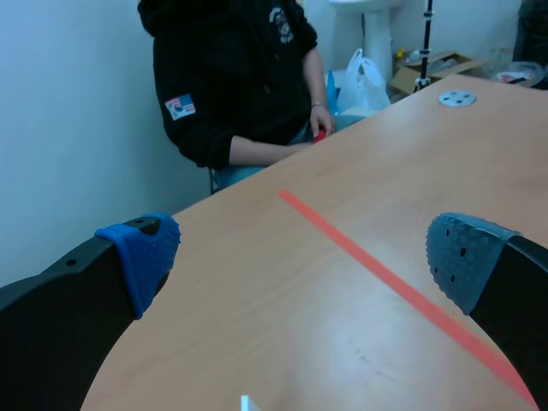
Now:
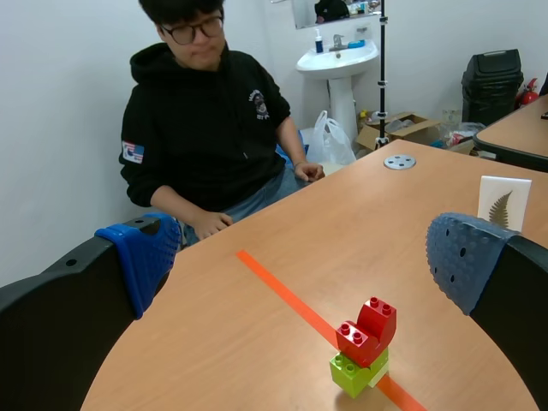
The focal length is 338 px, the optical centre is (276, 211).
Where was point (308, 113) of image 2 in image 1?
[339, 53]
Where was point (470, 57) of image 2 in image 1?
out of view
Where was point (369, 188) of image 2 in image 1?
[422, 127]
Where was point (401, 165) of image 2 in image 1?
[458, 102]
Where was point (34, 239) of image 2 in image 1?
[69, 179]
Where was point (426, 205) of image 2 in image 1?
[490, 144]
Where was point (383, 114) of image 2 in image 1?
[426, 51]
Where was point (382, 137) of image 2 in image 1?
[423, 78]
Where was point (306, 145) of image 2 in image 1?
[338, 89]
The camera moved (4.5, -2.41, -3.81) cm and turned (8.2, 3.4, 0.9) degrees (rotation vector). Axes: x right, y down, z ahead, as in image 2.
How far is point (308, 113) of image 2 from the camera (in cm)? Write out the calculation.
Match in image 1: (339, 53)
Lens distortion: small
Without the rotation = (339, 53) rotated by (-8.2, -3.4, -0.9) degrees = (314, 109)
Parallax in x = 314 − 308 = 6 px, too small to triangulate
Depth ≈ 262.8 cm
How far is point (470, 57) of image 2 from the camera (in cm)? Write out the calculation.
Match in image 1: out of view, so can't triangulate
Depth ≈ 216.3 cm
